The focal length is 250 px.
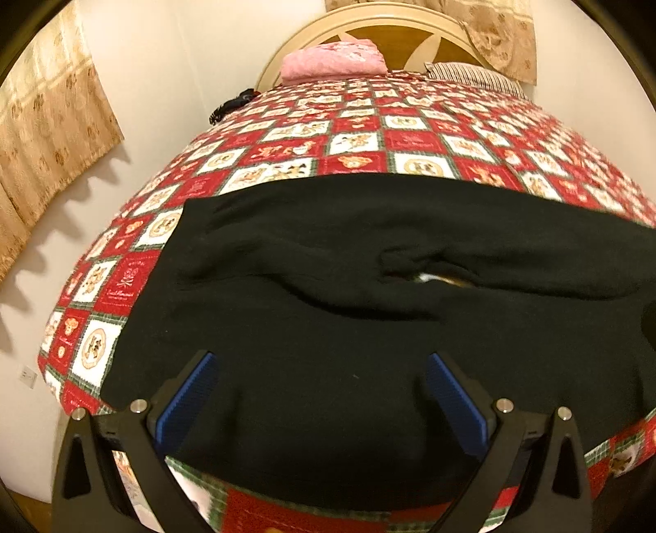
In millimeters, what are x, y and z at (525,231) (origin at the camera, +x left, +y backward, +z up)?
(-200, -183, 47)

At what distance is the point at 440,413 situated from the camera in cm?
11.4

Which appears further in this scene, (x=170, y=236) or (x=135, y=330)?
(x=170, y=236)

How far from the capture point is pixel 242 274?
200 mm

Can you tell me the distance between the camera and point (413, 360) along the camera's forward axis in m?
0.137

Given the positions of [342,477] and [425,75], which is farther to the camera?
[425,75]

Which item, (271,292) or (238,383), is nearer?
(238,383)

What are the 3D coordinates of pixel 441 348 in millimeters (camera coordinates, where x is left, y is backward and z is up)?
(-74, -137, -42)

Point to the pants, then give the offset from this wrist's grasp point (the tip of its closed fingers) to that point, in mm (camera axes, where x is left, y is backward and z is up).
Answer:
[369, 328], offset (-31, -26, 4)

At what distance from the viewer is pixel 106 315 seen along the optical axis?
0.210 m

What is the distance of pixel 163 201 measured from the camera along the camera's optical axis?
0.357 metres

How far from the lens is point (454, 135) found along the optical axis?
1.130 feet

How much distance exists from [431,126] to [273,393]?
481 mm

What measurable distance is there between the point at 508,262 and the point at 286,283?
0.576 feet

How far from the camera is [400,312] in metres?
0.154

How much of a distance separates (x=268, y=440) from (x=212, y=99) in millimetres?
2203

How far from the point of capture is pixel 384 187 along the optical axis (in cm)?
24.7

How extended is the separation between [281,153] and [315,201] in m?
0.190
